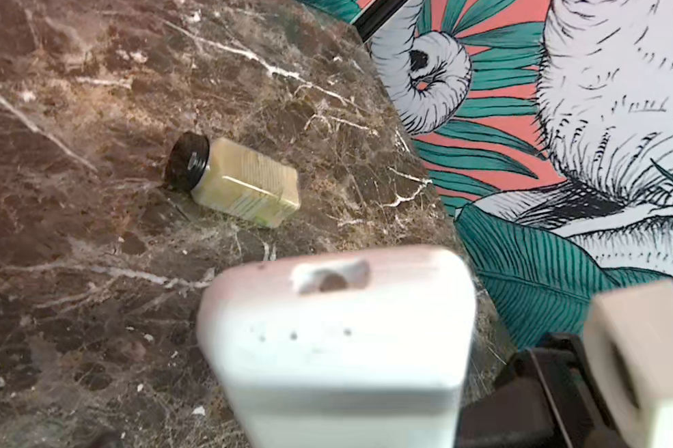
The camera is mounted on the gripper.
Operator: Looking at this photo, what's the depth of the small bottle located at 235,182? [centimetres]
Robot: 36 centimetres.
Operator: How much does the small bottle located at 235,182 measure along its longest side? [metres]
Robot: 0.11 metres.
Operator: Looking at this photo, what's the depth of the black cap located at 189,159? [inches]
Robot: 13 inches.
